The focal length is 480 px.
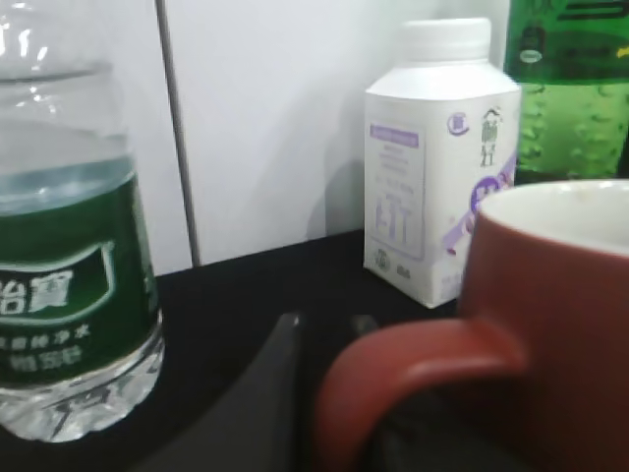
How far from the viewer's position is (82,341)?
0.144 meters

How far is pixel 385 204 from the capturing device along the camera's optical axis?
227 mm

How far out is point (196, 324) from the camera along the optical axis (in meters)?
0.209

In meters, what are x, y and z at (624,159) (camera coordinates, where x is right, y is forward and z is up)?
(0.147, 0.231, 0.028)

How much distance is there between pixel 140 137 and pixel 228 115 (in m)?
0.043

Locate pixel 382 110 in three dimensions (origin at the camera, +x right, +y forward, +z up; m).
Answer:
(0.030, 0.214, 0.048)

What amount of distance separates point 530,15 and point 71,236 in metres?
0.203

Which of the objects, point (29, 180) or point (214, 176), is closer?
point (29, 180)

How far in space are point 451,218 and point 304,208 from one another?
95mm

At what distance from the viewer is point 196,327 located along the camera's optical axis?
20.6 cm

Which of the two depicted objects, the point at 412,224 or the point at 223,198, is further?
the point at 223,198

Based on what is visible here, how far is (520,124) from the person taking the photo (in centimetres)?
22.9

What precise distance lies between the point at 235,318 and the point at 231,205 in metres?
0.066

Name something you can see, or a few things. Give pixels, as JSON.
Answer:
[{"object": "curved red handle", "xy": [413, 363]}]

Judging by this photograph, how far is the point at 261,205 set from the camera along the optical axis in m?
0.263

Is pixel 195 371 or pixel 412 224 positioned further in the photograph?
pixel 412 224

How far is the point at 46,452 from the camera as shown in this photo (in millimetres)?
149

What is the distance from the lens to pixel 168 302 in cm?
22.5
